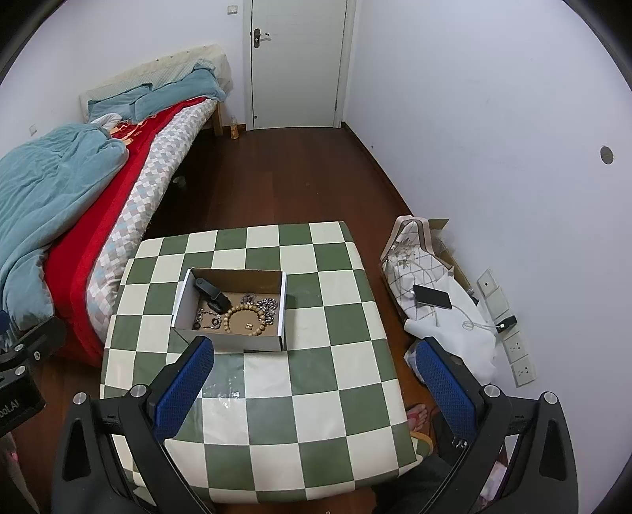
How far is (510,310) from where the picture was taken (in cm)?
60.5

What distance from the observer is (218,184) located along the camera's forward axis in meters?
1.409

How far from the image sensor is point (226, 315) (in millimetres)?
411

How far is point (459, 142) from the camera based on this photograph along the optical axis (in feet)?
2.437

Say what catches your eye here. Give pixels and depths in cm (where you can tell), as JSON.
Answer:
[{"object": "open cardboard box", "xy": [281, 300], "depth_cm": 36.9}, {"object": "wooden bead bracelet", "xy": [247, 316]}, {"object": "phone", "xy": [432, 296], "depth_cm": 74.9}, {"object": "green-and-white checkered table", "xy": [316, 375], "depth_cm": 36.7}]

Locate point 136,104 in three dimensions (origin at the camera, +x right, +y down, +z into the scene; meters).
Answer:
(-1.396, -1.292, 1.192)

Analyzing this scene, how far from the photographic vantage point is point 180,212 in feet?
4.049

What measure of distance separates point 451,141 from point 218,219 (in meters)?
1.187

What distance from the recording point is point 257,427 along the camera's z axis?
1.006ft

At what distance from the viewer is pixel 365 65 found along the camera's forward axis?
134.0cm

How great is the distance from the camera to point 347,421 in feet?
1.058

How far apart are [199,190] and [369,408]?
4.917 feet

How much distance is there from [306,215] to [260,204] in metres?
0.269

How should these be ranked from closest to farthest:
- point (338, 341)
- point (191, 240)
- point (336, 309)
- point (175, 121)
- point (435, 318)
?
point (338, 341)
point (336, 309)
point (191, 240)
point (435, 318)
point (175, 121)

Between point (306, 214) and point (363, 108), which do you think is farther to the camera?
point (363, 108)

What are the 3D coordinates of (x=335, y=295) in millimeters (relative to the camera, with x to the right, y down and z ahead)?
(40, 51, 462)

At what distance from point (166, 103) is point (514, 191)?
80.53 inches

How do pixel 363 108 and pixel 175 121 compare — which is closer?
pixel 175 121
